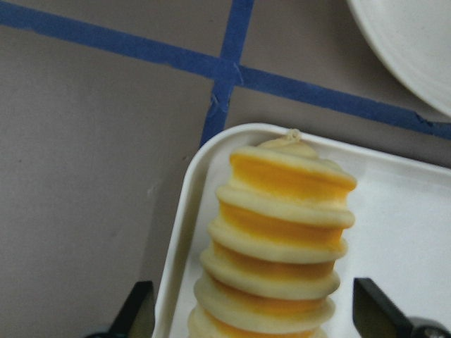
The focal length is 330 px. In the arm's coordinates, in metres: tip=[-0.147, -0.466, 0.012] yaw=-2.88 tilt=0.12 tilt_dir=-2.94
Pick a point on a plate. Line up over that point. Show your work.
Plate: pixel (406, 32)
Spot straight below the gripper: (251, 286)
Offset right in the picture ≈ 0.082 m
Offset up in the picture ≈ 0.123 m
Picture right, in the arm's axes = (cos(yaw), sin(yaw)) = (cos(-2.88), sin(-2.88)) = (-0.966, -0.259)
Picture up, in the arm's axes = (-sin(yaw), cos(yaw)) = (0.259, -0.966)
Move = offset right × picture right + offset up × picture up = 0.082 × (-0.966, -0.259) + 0.123 × (0.259, -0.966) = (-0.047, -0.140) m
New position = tip + move = (-0.147, -0.466) + (-0.047, -0.140) = (-0.194, -0.606) m
Distance to move = √((-0.047)² + (-0.140)²) = 0.148 m
Lined up before moving (within 0.02 m)? 0.148 ≥ 0.02, so no
